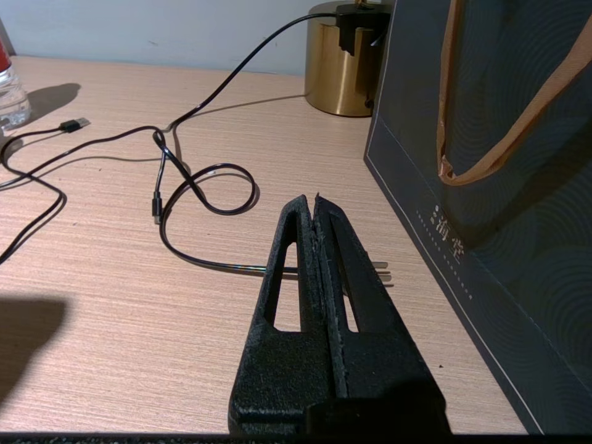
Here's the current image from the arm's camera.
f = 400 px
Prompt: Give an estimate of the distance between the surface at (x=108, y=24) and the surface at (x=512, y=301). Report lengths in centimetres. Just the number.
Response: 63.8

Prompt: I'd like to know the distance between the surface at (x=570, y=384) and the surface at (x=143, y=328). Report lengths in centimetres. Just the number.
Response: 25.9

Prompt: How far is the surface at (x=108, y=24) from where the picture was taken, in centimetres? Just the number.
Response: 58.4

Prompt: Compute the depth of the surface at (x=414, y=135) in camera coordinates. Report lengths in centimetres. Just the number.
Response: 33.6

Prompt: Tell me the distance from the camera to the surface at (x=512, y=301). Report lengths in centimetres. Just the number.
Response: 24.8

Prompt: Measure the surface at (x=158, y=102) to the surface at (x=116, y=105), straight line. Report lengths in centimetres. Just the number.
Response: 5.5

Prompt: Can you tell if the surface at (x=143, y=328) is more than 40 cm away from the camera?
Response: no

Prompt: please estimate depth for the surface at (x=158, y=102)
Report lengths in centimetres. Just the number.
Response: 52.3

